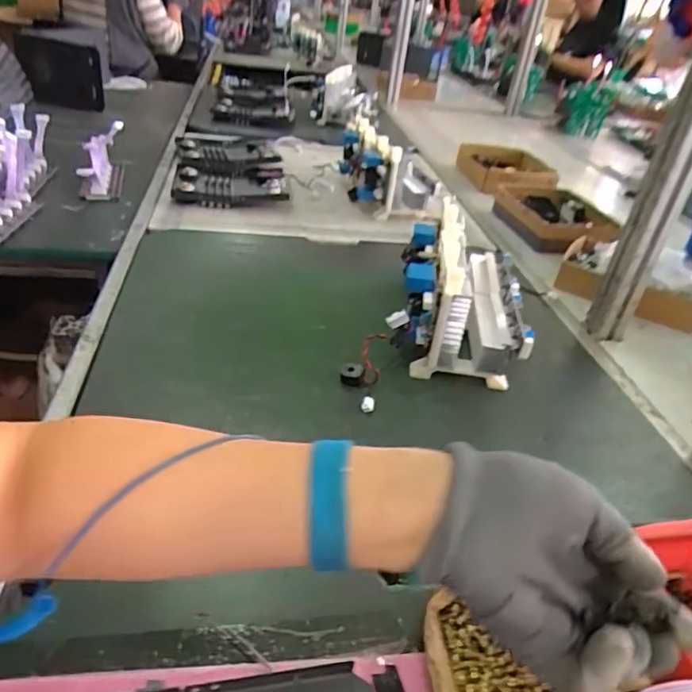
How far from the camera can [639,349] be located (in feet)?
2.522

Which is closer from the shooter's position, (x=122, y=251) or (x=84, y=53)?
(x=122, y=251)

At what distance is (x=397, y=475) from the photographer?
0.264m

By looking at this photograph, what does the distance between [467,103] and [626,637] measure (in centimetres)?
207.6

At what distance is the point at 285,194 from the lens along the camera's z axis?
104.3 centimetres

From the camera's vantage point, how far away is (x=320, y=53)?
2.306 metres

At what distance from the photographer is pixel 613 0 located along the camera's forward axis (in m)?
0.690

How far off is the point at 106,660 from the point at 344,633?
0.151 metres

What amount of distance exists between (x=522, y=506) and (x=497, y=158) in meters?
1.163

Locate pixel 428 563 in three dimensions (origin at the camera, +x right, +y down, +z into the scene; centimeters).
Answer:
(3.7, 9.8, 25.8)

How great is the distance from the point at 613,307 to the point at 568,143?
1281 mm

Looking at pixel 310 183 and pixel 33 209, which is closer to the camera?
pixel 33 209

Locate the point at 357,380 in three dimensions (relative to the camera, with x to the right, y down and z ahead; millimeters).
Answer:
(12, 37, 613)

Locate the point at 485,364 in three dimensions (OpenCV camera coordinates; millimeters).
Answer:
(152, 20, 624)

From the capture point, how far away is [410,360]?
645 millimetres

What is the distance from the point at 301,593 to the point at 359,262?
57.0cm

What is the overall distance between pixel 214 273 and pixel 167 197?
262 mm

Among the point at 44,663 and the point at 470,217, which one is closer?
the point at 44,663

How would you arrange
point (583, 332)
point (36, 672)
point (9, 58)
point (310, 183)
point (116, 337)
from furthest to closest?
point (9, 58) → point (310, 183) → point (583, 332) → point (116, 337) → point (36, 672)

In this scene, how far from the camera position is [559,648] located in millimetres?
259

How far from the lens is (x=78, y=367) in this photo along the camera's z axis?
63.7 centimetres

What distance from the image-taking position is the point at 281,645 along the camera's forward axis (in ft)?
1.235

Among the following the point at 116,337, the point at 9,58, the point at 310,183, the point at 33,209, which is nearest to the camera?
the point at 116,337
